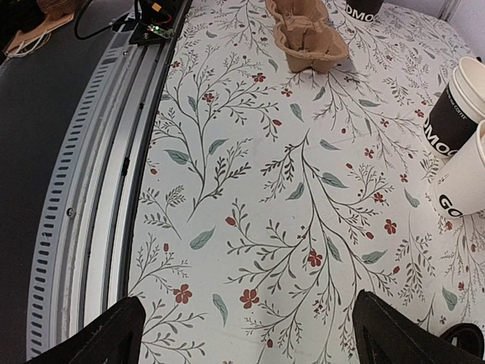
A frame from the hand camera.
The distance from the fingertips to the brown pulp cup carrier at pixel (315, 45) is 38.8 centimeters.
